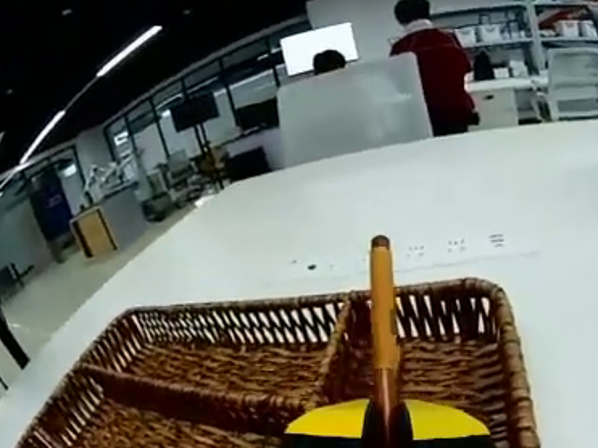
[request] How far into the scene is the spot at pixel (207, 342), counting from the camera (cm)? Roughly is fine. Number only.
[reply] 30
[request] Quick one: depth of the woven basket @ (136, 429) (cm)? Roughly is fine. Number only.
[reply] 22
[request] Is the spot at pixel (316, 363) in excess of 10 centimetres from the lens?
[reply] yes
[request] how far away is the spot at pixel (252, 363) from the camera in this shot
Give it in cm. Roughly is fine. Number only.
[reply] 25
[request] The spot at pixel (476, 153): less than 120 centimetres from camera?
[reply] yes
